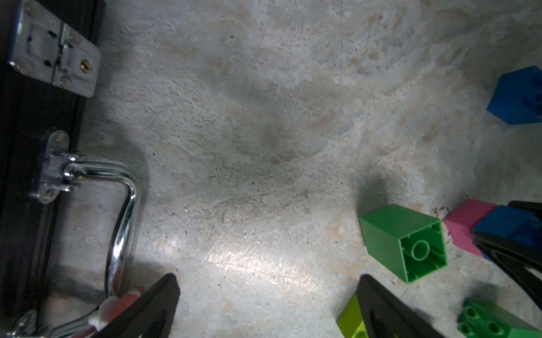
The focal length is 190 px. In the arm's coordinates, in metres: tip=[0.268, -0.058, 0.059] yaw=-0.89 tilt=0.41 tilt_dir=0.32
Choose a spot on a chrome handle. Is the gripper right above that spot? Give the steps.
Chrome handle: pixel (126, 206)
Going straight down, the gripper lands at: (257, 235)
Error right in the picture ≈ -0.085 m
Error up in the picture ≈ 0.028 m
Picture right, in the arm's axes = (cos(yaw), sin(yaw)) = (cos(-0.89), sin(-0.89)) = (0.629, -0.777)
Picture up, in the arm's axes = (-sin(yaw), cos(yaw)) = (0.777, 0.629)
Move = error right · picture right + error up · picture up = -0.085 · (0.629, -0.777) + 0.028 · (0.777, 0.629) = (-0.032, 0.084) m
Goal = tip + move = (0.268, -0.058) + (-0.032, 0.084) = (0.236, 0.026) m
Length of the move = √((-0.032)² + 0.084²) = 0.090 m
Lined up (within 0.02 m)? 0.090 ≥ 0.02, so no
